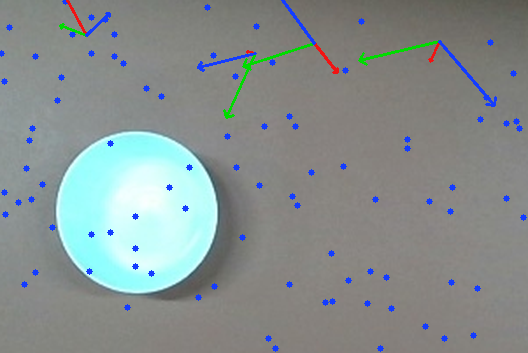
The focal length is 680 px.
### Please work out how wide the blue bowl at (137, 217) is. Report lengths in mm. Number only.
123

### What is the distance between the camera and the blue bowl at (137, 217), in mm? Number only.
542

